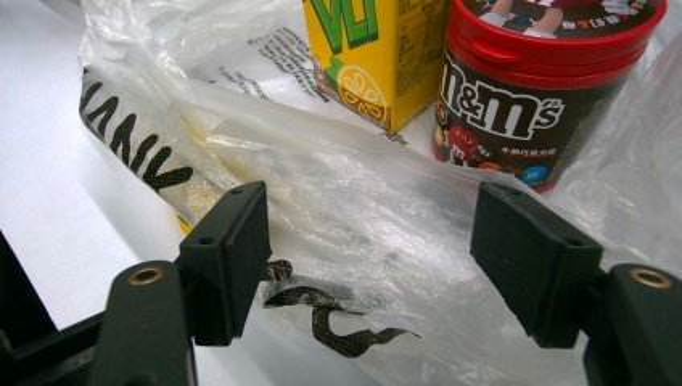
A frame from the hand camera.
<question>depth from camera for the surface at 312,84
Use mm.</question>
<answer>218 mm</answer>
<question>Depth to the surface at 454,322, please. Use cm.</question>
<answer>10.5 cm</answer>
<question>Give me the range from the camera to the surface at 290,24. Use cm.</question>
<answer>25.7 cm</answer>
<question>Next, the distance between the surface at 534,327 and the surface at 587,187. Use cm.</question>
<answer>11.1 cm</answer>
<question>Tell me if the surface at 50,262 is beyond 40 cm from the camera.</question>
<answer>nope</answer>
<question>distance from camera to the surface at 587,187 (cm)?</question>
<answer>15.4 cm</answer>
